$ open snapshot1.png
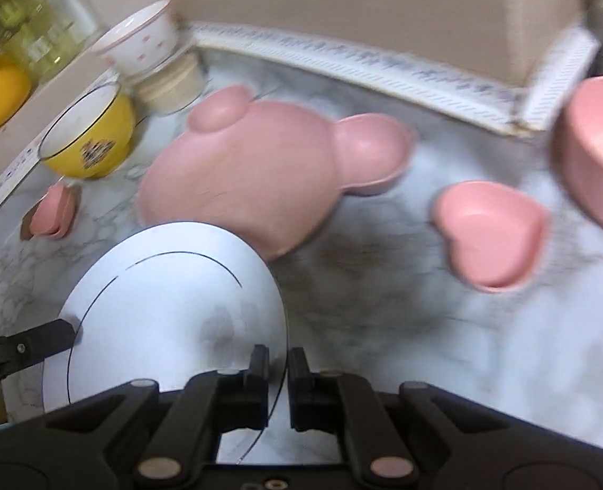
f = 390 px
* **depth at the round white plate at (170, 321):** 7.5 inches
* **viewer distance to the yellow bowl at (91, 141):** 14.6 inches
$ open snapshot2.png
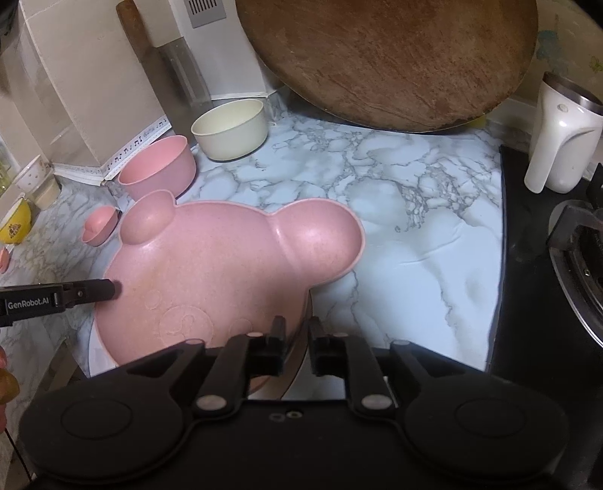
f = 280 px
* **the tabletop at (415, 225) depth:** 10.0 inches
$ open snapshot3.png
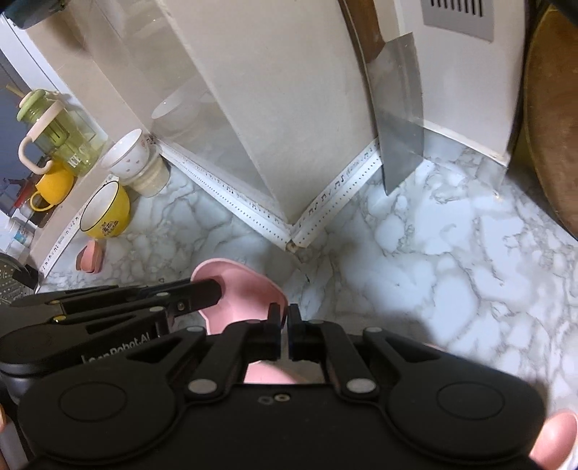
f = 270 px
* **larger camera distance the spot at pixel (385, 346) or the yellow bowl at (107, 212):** the yellow bowl at (107, 212)
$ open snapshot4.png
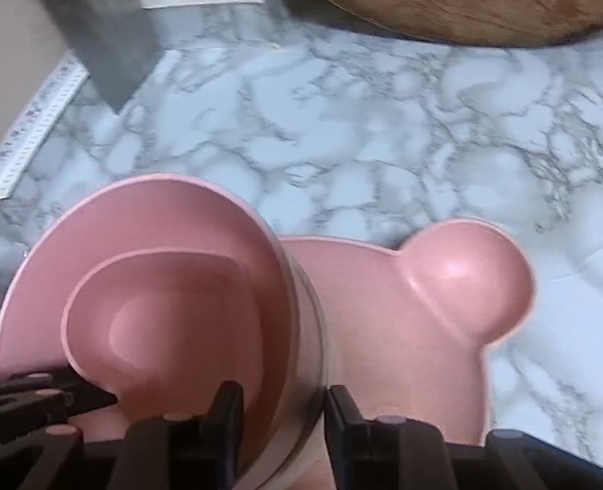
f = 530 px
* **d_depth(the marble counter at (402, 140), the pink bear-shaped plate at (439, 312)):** 4.8 inches
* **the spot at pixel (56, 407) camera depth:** 5.0 inches
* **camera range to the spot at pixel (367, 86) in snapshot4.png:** 17.1 inches
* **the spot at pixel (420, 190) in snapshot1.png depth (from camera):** 10.6 inches
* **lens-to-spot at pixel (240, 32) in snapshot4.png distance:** 19.0 inches
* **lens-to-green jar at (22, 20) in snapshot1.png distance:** 14.1 inches
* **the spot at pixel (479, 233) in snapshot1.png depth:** 9.0 inches
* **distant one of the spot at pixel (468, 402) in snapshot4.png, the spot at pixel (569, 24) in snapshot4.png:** the spot at pixel (569, 24) in snapshot4.png
